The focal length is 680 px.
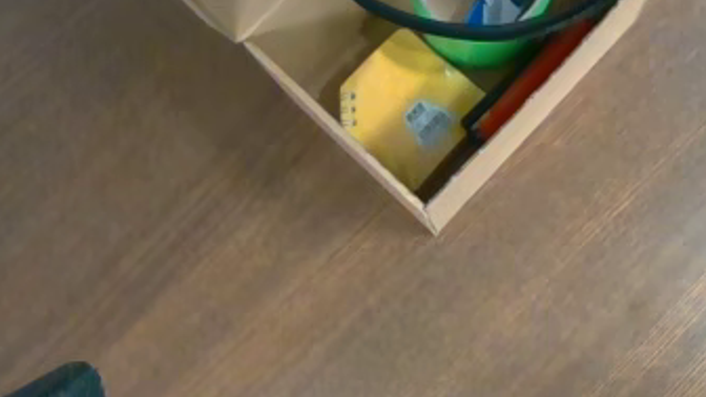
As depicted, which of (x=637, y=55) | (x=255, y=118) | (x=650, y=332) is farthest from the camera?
(x=255, y=118)

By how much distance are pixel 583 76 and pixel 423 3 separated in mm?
115

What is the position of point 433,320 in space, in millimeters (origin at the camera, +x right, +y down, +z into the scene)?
(50, 74, 419)

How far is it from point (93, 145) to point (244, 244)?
0.415 feet

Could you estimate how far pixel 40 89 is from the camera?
1.626 ft

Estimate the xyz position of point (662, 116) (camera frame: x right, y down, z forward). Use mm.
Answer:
(197, -52, 410)

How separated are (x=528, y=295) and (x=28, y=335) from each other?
0.32m

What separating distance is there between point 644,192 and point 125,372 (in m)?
0.34

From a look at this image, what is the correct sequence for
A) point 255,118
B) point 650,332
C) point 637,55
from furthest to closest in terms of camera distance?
point 255,118, point 637,55, point 650,332

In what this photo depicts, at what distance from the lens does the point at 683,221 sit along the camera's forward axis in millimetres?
398

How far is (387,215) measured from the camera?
0.43m

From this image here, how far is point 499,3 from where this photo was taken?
1.298 ft

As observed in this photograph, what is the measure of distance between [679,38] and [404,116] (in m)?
0.19

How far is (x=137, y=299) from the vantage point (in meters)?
0.46

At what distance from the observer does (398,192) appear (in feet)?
1.13

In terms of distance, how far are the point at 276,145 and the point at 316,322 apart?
0.12 m

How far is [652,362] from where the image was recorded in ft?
1.28

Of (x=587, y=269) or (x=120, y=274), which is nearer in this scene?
(x=587, y=269)

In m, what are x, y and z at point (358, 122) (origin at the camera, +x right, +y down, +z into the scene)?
(0.004, -0.048, 0.429)

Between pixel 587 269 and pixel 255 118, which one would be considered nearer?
pixel 587 269

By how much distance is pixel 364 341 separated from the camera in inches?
16.75

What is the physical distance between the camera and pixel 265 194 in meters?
0.45
